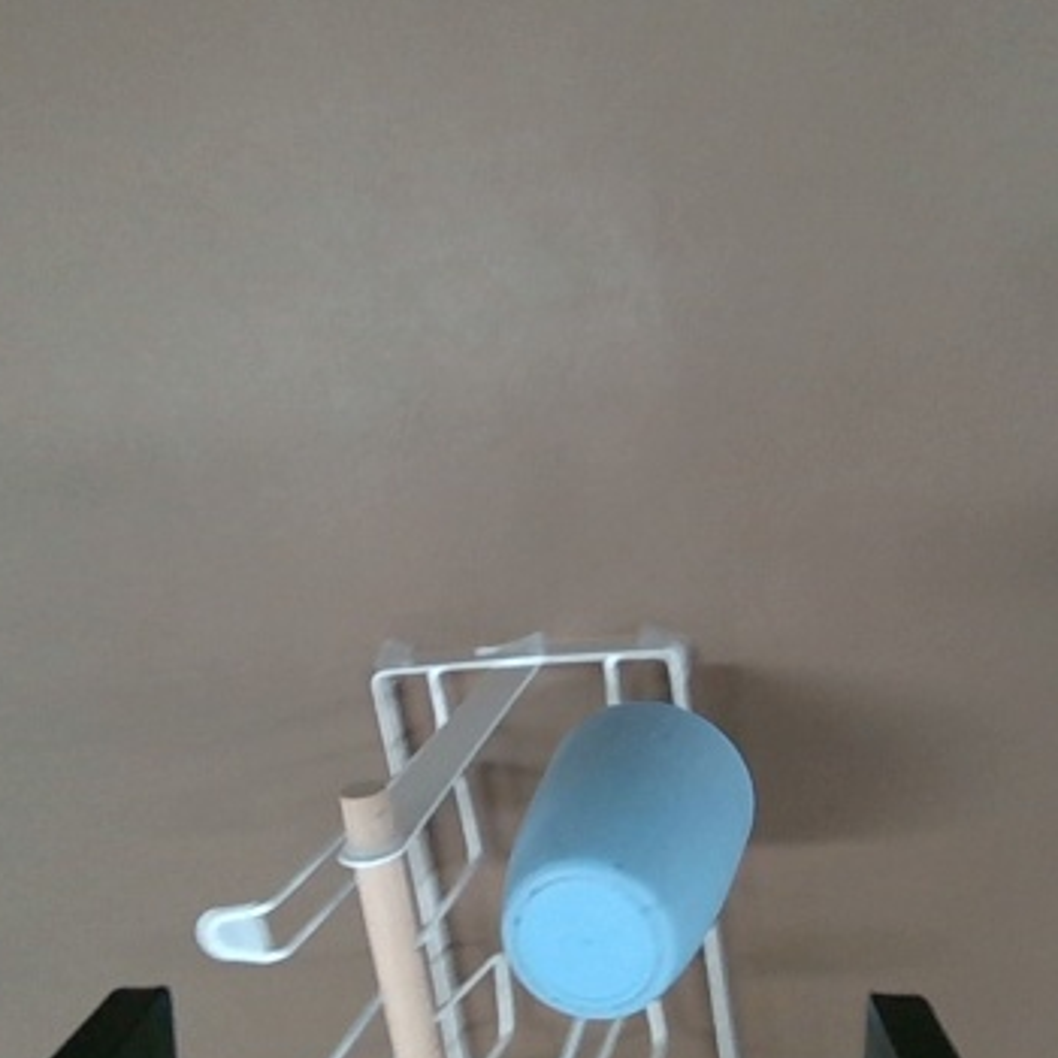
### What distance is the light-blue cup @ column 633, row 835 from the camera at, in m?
About 0.35 m.

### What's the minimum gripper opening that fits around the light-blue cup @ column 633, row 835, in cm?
7 cm, roughly.

